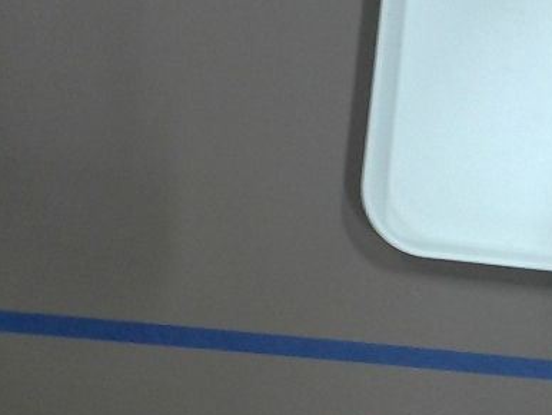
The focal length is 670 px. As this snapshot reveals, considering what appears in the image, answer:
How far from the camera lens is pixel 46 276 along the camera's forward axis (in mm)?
315

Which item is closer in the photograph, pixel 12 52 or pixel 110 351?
pixel 110 351

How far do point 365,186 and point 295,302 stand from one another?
0.216 ft

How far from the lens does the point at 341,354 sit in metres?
0.32

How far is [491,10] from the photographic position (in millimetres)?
359

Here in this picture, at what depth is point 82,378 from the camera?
0.31 metres

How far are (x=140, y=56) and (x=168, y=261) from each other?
4.09 inches

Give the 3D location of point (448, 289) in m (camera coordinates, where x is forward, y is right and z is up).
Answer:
(0.331, 0.087, -0.041)

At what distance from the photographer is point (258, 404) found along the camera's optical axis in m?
0.31

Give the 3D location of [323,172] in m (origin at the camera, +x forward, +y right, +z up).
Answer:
(0.335, 0.024, 0.018)

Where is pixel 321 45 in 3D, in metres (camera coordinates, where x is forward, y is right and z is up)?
(0.346, 0.023, 0.084)

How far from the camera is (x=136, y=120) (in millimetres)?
332

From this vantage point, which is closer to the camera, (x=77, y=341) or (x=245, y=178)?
(x=77, y=341)

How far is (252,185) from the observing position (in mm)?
331

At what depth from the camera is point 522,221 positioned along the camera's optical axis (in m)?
0.34

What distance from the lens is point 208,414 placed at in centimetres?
31.0

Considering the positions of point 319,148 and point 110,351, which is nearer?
point 110,351

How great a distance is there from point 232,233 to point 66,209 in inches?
3.14

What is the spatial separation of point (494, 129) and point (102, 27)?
0.21 metres

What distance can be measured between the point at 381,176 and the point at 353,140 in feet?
0.08

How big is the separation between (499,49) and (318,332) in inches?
7.04
